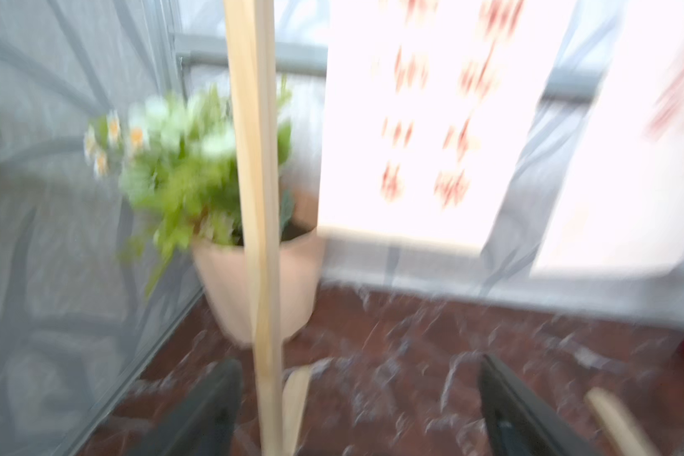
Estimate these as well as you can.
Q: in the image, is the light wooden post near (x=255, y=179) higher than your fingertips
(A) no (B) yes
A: B
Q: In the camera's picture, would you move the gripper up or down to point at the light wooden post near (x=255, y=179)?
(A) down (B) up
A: B
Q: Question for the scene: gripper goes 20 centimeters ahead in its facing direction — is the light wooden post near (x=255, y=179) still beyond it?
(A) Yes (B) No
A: B
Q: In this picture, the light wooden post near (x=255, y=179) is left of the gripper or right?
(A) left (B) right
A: A
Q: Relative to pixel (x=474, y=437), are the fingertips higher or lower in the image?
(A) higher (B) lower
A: A
